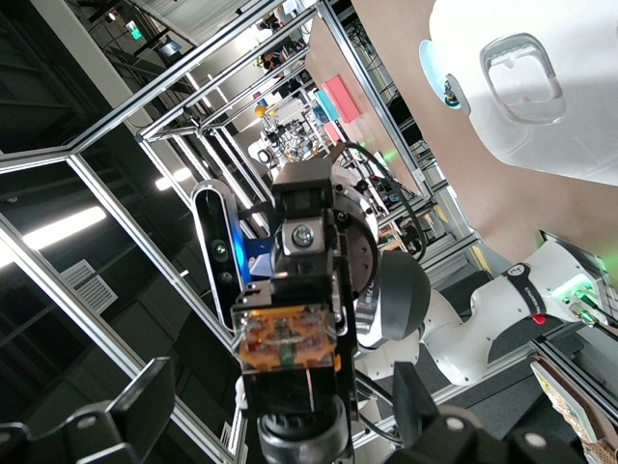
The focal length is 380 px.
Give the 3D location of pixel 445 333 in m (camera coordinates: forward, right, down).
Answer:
(0.858, 0.309, 0.229)

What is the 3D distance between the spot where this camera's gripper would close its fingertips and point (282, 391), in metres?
0.056

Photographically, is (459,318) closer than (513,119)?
No

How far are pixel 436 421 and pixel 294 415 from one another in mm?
129

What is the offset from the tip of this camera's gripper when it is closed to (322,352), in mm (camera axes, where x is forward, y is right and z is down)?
(43, 17, 6)

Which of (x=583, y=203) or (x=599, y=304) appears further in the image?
(x=599, y=304)

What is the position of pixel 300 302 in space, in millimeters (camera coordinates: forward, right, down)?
(215, -6, 39)

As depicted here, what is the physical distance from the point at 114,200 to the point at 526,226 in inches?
55.76

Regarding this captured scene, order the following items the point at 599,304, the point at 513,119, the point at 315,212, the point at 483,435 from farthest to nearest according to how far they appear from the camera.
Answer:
1. the point at 599,304
2. the point at 513,119
3. the point at 315,212
4. the point at 483,435

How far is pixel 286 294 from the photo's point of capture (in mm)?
216

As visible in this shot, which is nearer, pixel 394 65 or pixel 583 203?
pixel 583 203

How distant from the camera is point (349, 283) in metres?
0.275

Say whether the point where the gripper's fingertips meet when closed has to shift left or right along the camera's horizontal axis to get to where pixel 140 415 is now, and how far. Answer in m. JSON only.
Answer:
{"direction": "left", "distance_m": 0.045}

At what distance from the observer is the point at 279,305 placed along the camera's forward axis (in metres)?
0.213

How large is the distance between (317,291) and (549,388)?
187.6cm

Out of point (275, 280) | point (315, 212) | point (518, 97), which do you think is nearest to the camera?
point (275, 280)

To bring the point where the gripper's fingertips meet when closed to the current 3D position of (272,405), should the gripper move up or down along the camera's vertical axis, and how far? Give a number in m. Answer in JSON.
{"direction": "down", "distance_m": 0.038}

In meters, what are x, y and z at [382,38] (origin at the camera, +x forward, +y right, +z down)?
(1.224, 0.235, -0.644)

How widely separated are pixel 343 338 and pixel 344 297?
2.9 cm

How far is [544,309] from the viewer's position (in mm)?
854

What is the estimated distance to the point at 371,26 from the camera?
4.149 feet

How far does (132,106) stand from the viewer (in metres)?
1.416

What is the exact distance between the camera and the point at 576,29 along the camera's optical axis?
278mm

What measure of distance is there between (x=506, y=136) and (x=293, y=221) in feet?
1.190

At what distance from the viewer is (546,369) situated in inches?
63.93

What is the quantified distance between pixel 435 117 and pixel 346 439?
3.795 feet

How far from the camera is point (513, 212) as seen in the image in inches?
41.06
